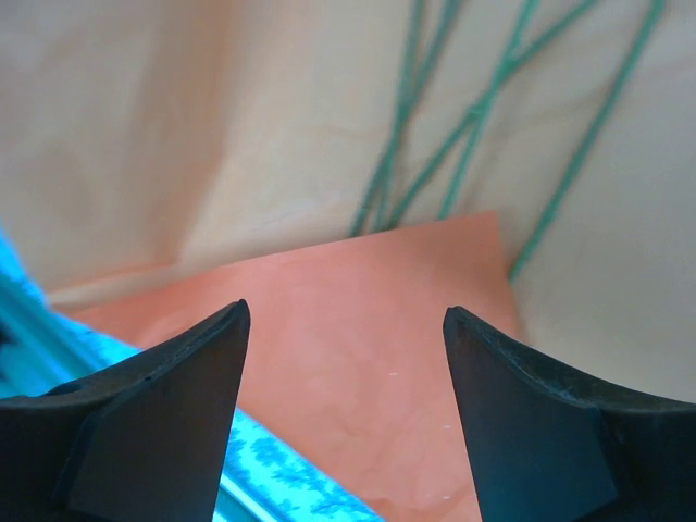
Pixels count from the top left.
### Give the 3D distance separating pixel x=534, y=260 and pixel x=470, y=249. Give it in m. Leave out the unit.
0.034

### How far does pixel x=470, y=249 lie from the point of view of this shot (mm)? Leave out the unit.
241

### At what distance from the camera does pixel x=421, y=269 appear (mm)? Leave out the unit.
248

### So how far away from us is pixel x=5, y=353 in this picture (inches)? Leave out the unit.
13.5

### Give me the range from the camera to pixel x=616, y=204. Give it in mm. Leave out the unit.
221

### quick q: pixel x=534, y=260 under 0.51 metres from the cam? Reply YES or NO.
YES

